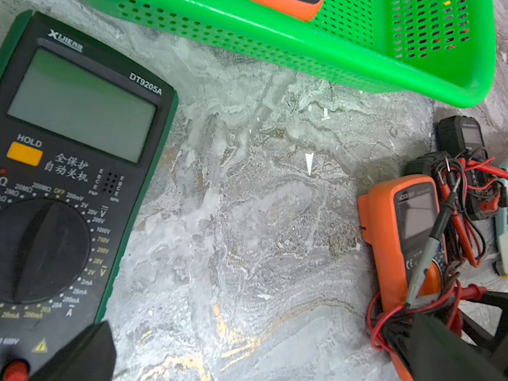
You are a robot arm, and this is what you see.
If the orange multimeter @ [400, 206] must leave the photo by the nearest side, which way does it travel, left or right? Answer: right
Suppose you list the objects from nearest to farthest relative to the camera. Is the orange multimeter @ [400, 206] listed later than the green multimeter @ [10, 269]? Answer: yes
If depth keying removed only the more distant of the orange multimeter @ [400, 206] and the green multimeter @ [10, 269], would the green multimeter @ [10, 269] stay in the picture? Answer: yes
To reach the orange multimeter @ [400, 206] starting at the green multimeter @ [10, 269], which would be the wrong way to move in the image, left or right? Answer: left
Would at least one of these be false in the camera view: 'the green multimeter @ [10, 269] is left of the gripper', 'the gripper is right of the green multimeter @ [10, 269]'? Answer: no
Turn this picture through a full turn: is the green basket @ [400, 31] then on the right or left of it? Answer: right
